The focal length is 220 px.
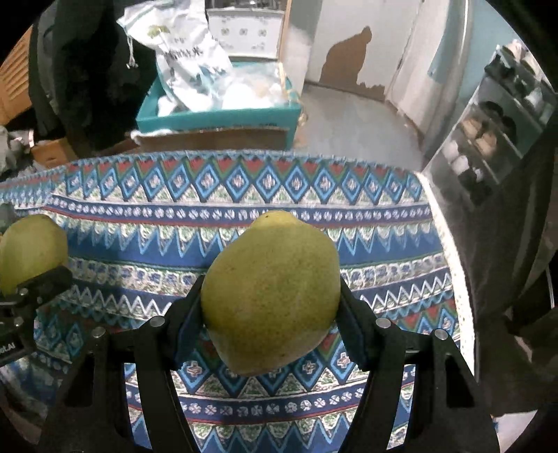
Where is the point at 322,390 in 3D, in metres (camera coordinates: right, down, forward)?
(0.050, 0.156, 0.155)

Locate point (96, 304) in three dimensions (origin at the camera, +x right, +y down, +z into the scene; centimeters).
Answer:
(-18.6, 8.5, 16.4)

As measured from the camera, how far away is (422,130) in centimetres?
113.2

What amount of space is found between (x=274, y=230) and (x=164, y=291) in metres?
0.16

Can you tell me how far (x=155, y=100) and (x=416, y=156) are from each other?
4.289ft

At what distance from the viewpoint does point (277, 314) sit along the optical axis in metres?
0.08

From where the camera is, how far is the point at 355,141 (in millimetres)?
978

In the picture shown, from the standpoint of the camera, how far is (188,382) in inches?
5.83

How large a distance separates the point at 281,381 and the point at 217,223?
17.6 cm

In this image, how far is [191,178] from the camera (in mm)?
242

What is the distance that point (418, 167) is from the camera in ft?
3.17

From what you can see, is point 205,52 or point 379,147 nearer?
point 205,52

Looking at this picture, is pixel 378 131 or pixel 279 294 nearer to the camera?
pixel 279 294

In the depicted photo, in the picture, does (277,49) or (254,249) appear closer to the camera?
(254,249)

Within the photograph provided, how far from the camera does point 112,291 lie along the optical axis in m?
0.18

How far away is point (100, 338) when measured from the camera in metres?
0.06

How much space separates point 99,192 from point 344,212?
32.4 cm

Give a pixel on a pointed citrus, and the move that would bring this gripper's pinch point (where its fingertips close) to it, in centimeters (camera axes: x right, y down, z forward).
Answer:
[270,293], offset (-0.1, -1.0, -4.8)
